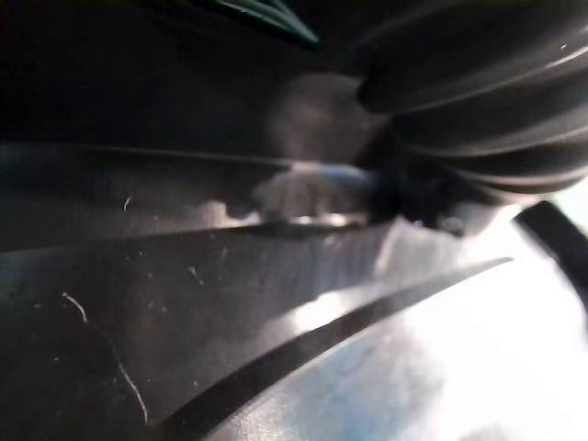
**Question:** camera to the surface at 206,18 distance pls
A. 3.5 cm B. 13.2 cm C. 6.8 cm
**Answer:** C

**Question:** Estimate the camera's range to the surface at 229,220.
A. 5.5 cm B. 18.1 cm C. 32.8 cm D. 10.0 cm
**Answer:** D

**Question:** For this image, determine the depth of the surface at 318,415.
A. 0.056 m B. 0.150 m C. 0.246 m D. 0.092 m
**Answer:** D

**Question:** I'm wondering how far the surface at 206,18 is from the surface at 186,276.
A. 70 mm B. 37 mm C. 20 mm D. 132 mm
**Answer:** A

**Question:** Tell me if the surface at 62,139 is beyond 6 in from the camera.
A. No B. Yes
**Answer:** A

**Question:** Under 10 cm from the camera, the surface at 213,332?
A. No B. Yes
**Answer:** B

